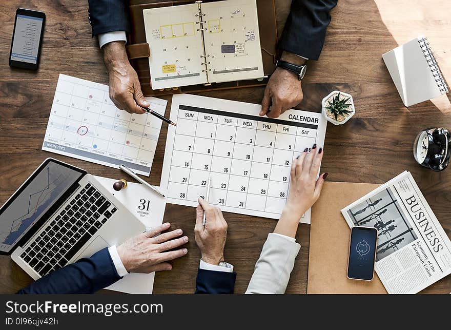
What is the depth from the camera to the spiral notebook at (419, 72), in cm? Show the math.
Edges: (402, 44), (427, 100)
Physical span parallel to the image plane ≈ 22.8 cm
Apparent span = √((427 - 402)² + (100 - 44)²) = 61 px
Focal length ≈ 380 px
Distance = focal length × physical span / apparent span = 380 × 22.8 / 61 = 142.0 cm
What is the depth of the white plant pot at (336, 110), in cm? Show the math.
Edges: (337, 90), (337, 125)
Physical span parallel to the image plane ≈ 13.3 cm
Apparent span = 125 - 90 = 35 px
Distance = focal length × physical span / apparent span = 380 × 13.3 / 35 = 144.4 cm
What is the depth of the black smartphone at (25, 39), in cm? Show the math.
Edges: (31, 9), (22, 69)
Physical span parallel to the image plane ≈ 23.8 cm
Apparent span = √((31 - 22)² + (69 - 9)²) = 61 px
Distance = focal length × physical span / apparent span = 380 × 23.8 / 61 = 148.3 cm
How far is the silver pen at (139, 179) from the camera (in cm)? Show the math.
Edges: (119, 165), (165, 197)
Physical span parallel to the image plane ≈ 21.6 cm
Apparent span = √((165 - 119)² + (197 - 165)²) = 56 px
Distance = focal length × physical span / apparent span = 380 × 21.6 / 56 = 146.6 cm
